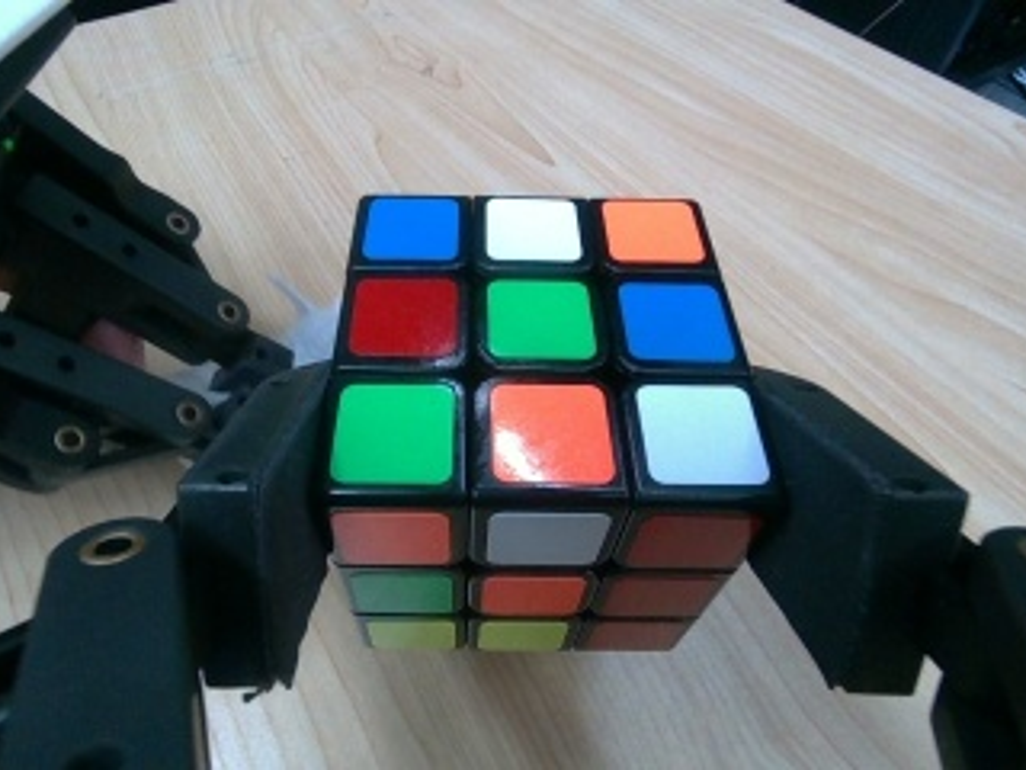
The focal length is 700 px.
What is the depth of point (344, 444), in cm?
7.5
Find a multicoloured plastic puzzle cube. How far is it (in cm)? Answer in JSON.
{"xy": [553, 479], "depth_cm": 7.3}
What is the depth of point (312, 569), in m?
0.078
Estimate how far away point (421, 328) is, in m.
0.085
